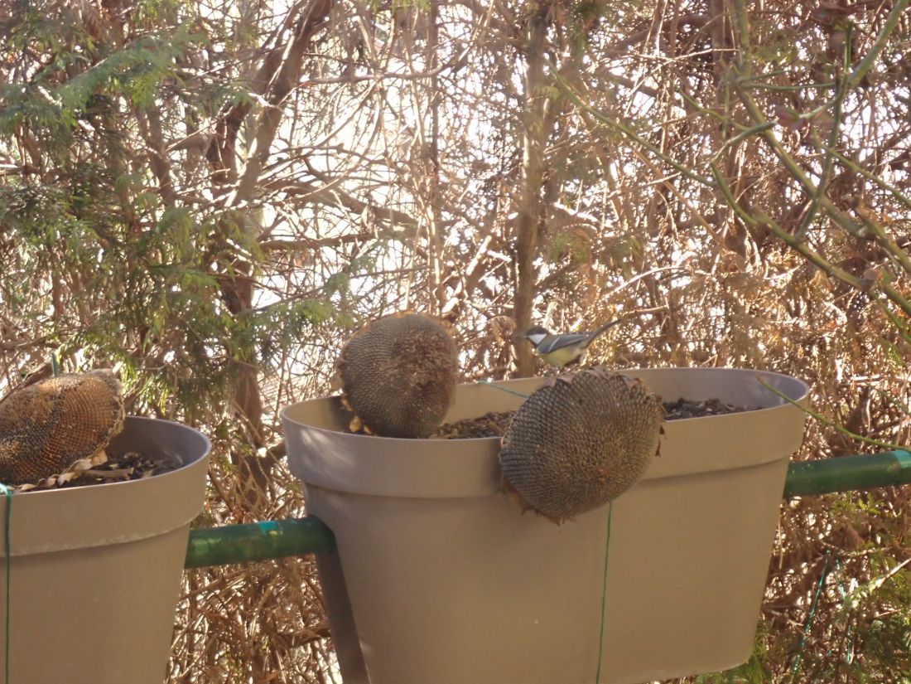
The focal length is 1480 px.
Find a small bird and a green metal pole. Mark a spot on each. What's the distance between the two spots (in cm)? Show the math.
Small bird: at (563, 344), depth ≈ 215.1 cm
Green metal pole: at (257, 540), depth ≈ 170.9 cm
Gap across the image ≈ 44.6 cm
Depth gap = 215.1 − 170.9 = 44.2 cm
Total distance = √(gap across the image² + depth gap²) = √(44.6² + 44.2²) = 62.8 cm
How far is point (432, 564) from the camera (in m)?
1.638
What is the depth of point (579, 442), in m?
1.606
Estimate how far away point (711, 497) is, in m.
1.767
